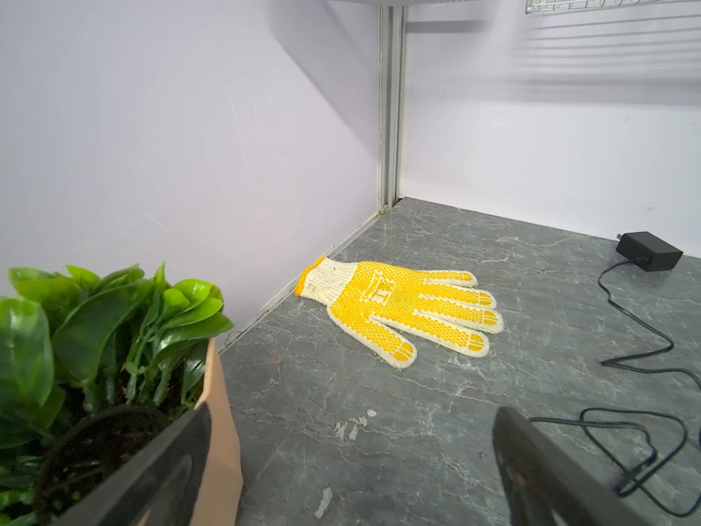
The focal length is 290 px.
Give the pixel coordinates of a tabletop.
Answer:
(418, 455)

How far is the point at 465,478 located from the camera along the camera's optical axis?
21.3 cm

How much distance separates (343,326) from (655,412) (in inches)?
10.51

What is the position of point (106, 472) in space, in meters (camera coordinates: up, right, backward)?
(-0.086, -0.107, -0.129)

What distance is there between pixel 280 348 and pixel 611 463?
28.1cm

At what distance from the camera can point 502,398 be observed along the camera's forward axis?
25.9 cm

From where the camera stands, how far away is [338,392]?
269 millimetres

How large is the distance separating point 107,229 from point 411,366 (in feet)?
0.96

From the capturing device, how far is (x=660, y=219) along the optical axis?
0.42 m

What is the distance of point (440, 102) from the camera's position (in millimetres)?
507

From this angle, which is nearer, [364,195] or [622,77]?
[622,77]

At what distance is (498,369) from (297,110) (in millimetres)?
363

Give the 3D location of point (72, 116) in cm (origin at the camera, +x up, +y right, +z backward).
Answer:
(9.9, -20.2, -20.8)

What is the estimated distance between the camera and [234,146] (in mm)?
323

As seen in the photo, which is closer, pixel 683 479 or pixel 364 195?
pixel 683 479

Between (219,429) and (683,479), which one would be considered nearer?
(219,429)

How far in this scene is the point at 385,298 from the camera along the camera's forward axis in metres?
0.35

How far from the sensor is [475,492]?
207 mm
